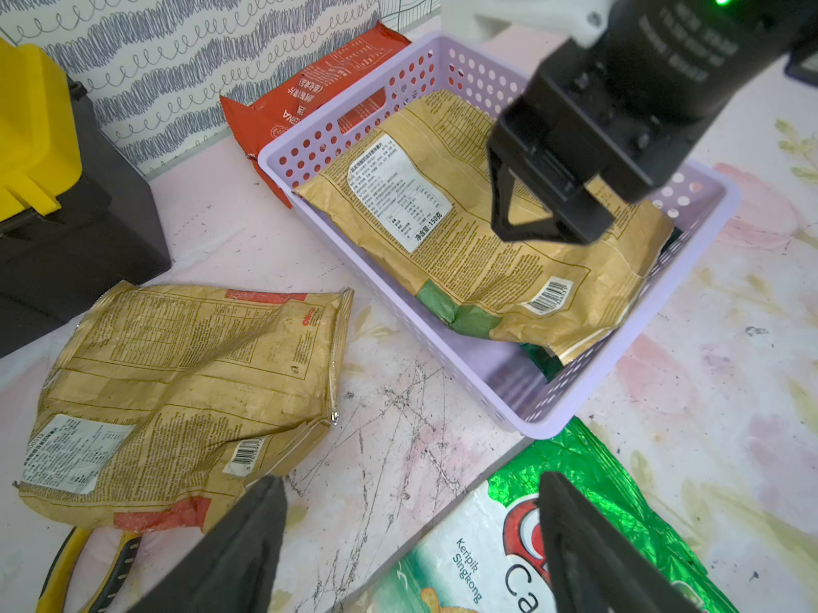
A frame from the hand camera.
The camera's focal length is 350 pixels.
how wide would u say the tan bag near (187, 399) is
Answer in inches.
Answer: 10.4
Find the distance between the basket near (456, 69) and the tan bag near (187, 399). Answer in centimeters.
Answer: 41.9
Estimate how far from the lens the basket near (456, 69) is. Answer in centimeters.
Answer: 40.0
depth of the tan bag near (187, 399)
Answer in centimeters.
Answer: 28.0
